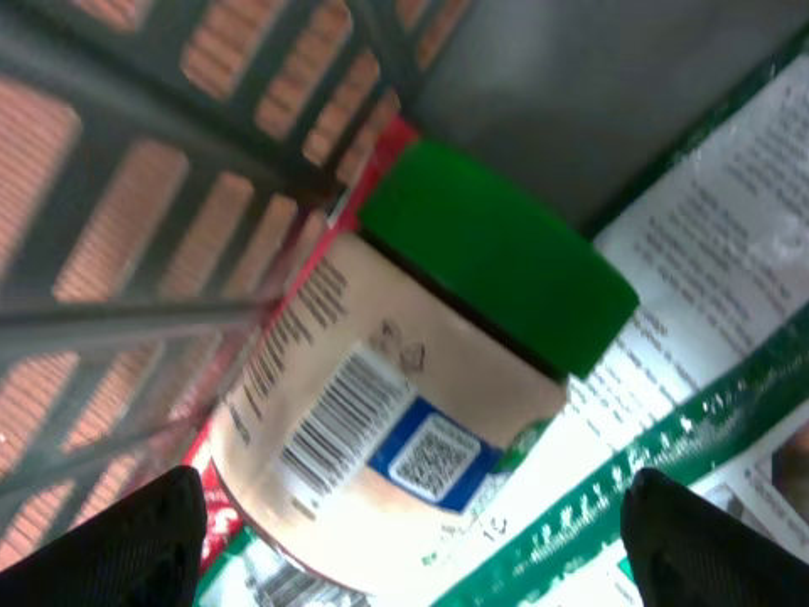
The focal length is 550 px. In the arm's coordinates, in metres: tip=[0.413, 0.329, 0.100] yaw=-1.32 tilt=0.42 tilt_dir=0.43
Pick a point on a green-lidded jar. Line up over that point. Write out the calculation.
Green-lidded jar: pixel (422, 338)
Going straight down, the gripper lands at: (406, 484)
Error right in the picture ≈ 0.003 m
Error up in the picture ≈ 0.027 m
Picture right, in the arm's axes = (cos(yaw), sin(yaw)) = (cos(-1.32), sin(-1.32)) = (0.248, -0.969)
Picture up, in the arm's axes = (-sin(yaw), cos(yaw)) = (0.969, 0.248)
Move = error right × picture right + error up × picture up = 0.003 × (0.248, -0.969) + 0.027 × (0.969, 0.248) = (0.027, 0.004) m
Target = tip + move = (0.413, 0.329) + (0.027, 0.004) = (0.440, 0.333) m
Length of the move = √(0.027² + 0.004²) = 0.027 m
Lined up before the move (within 0.02 m)? 0.027 ≥ 0.02, so no
